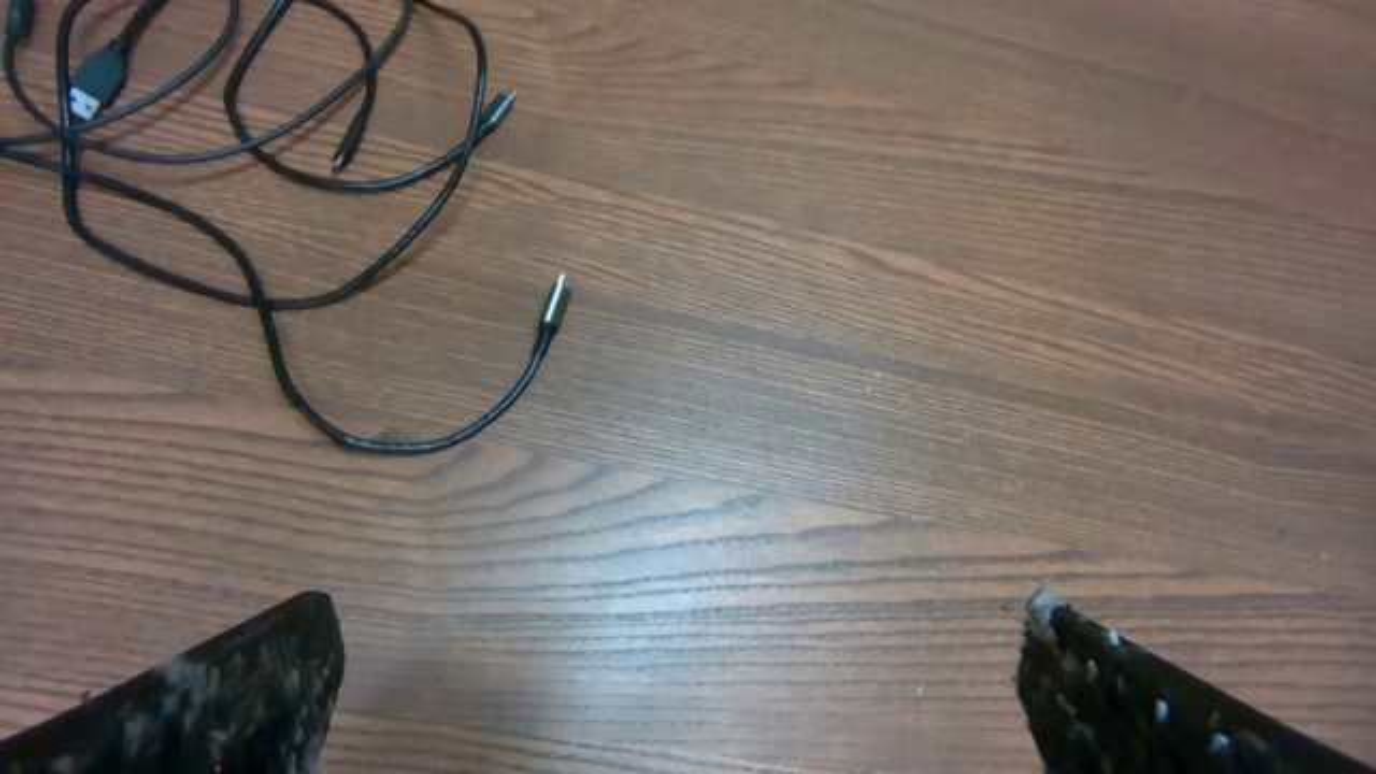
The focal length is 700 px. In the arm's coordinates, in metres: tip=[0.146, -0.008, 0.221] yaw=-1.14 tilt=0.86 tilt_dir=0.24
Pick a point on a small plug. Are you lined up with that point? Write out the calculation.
Small plug: at (97, 82)
Where the gripper would land, going straight down: (570, 659)
Error right in the picture ≈ -0.260 m
Error up in the picture ≈ 0.272 m
Picture right, in the arm's axes = (cos(yaw), sin(yaw)) = (cos(-1.14), sin(-1.14)) = (0.418, -0.909)
Picture up, in the arm's axes = (-sin(yaw), cos(yaw)) = (0.909, 0.418)
Move = error right × picture right + error up × picture up = -0.260 × (0.418, -0.909) + 0.272 × (0.909, 0.418) = (0.139, 0.350) m
Goal = tip + move = (0.146, -0.008) + (0.139, 0.350) = (0.285, 0.342) m
Distance to move = √(0.139² + 0.350²) = 0.377 m
Lined up (within 0.02 m)? 0.377 ≥ 0.02, so no
